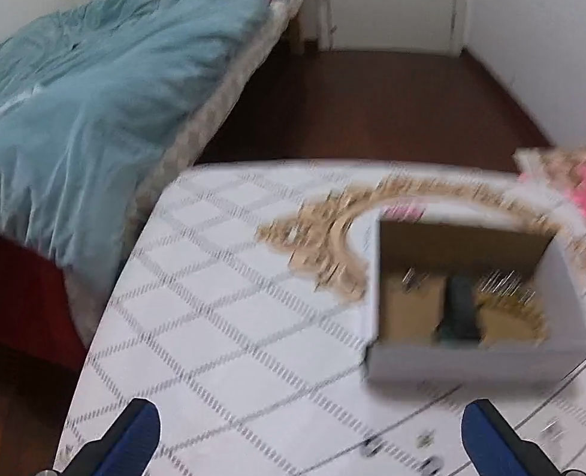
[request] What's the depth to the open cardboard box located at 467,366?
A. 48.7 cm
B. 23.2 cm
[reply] B
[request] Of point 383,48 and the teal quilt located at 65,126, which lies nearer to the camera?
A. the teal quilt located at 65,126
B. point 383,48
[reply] A
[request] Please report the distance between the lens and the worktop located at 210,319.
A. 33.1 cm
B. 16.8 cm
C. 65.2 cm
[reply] A
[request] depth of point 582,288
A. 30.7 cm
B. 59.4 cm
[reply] A
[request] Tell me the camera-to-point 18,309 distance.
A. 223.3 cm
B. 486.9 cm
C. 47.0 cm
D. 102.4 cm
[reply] C
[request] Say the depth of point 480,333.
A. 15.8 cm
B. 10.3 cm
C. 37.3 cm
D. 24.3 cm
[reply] D
